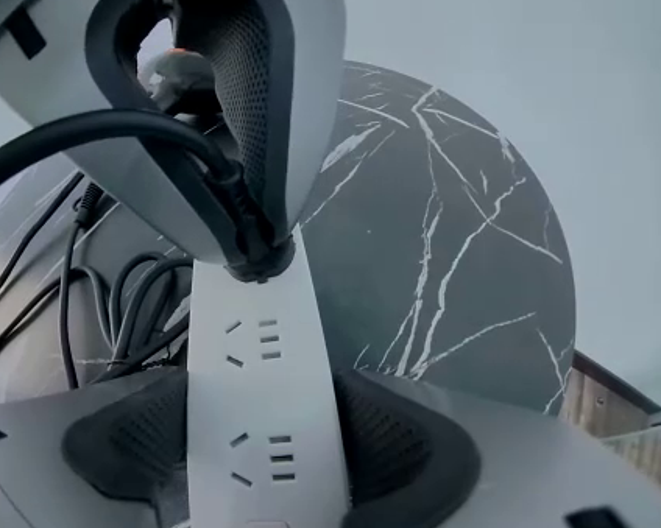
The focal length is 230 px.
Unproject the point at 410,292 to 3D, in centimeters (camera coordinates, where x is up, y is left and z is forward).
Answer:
(-1.6, -4.5, 13.3)

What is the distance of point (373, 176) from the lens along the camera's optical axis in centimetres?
18.3

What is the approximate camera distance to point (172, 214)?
0.055m

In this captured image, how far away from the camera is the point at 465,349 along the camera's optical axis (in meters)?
0.119

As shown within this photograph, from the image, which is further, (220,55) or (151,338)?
(151,338)

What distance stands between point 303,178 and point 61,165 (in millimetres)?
389

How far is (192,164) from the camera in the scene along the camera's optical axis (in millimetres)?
52

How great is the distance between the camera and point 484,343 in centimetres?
12.2

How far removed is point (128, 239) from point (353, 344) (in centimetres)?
16.9

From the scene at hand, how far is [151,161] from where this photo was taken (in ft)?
0.144

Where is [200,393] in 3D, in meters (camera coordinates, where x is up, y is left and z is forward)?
(-0.050, 0.046, 0.073)

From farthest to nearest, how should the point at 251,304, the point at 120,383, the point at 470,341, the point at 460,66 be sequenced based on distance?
the point at 460,66 > the point at 470,341 > the point at 251,304 > the point at 120,383

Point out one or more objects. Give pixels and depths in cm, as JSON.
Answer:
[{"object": "black plug", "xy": [250, 253], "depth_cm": 8.3}, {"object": "white power strip", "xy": [259, 443], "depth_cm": 6.7}]

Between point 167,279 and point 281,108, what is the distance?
0.117m

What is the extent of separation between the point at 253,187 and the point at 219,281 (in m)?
0.046

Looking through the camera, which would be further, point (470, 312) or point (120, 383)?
point (470, 312)

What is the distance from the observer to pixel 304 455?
6.7 centimetres

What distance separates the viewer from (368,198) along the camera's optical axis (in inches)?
6.67
